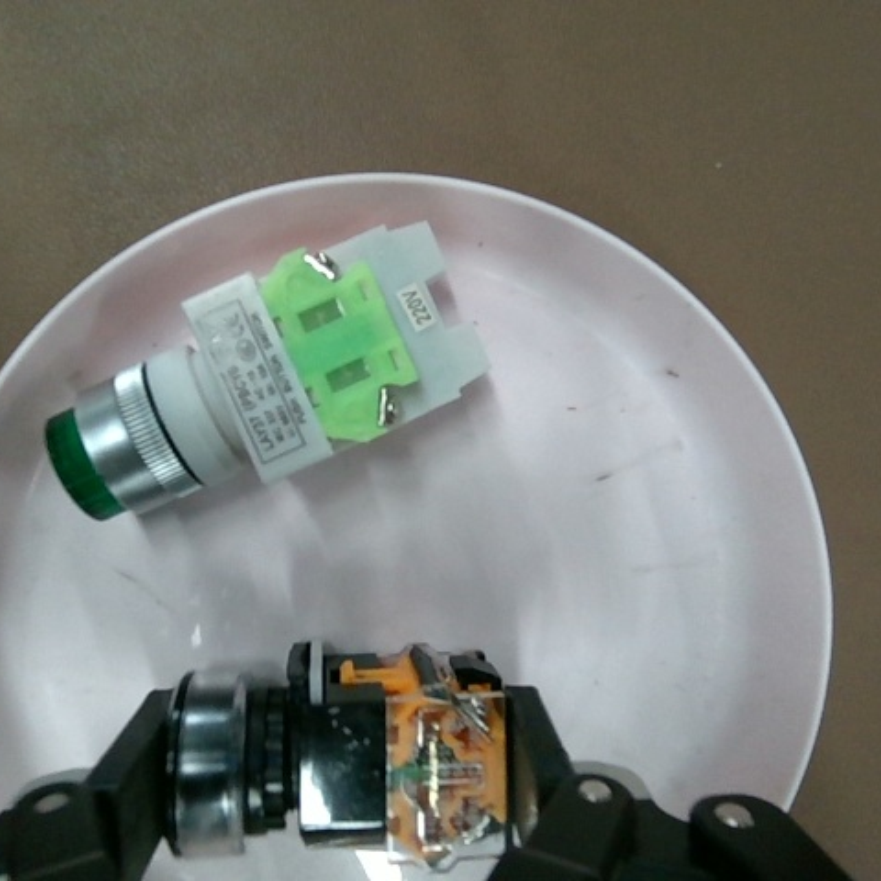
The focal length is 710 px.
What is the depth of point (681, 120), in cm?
15.7
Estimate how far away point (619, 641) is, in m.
0.162
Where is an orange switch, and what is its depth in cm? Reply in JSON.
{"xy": [386, 753], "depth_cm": 12.8}
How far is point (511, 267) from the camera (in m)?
0.151
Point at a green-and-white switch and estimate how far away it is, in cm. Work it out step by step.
Location: (267, 386)
Opposite edges: (56, 466), (434, 301)
Apparent size = √((434 - 56)² + (466 - 301)²) = 412 px
True size ≈ 7.7 cm
Distance from the camera = focal length × true size / apparent size = 710 × 7.7 / 412 = 13.3 cm
